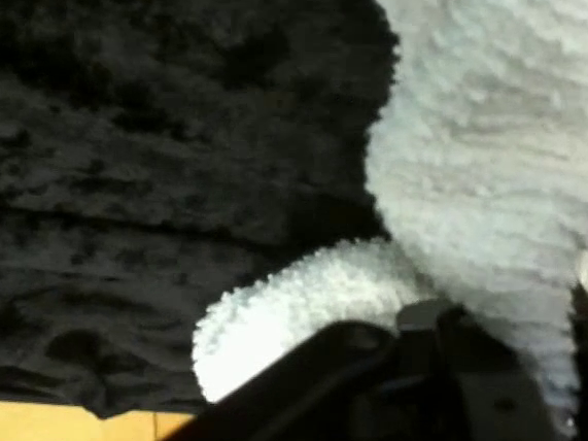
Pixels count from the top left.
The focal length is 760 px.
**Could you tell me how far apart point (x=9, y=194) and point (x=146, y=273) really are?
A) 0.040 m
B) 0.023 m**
A)

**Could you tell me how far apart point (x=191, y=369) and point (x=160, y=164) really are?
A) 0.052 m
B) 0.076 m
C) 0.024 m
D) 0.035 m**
B)

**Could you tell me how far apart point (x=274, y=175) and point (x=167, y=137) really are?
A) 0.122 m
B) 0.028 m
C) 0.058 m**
B)

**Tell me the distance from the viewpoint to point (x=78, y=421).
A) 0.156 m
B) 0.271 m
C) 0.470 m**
B)

